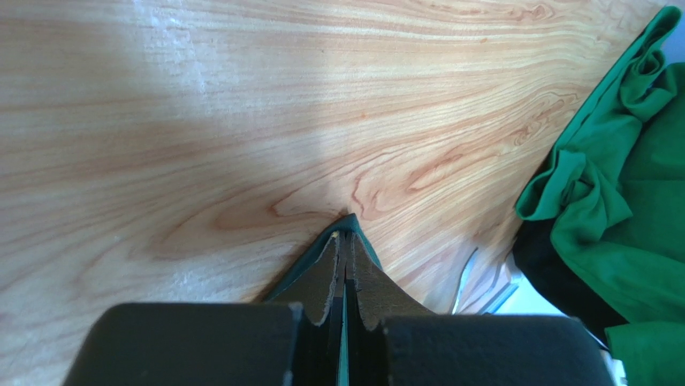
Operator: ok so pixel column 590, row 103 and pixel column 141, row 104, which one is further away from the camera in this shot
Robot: I think pixel column 590, row 103.
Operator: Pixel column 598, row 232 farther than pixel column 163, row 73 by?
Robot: Roughly 325 millimetres.
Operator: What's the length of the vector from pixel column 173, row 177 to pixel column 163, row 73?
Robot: That's roughly 26 millimetres.
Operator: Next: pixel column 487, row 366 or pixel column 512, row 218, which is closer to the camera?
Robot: Pixel column 487, row 366 is nearer.
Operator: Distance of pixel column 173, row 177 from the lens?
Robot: It's roughly 88 millimetres from the lens.
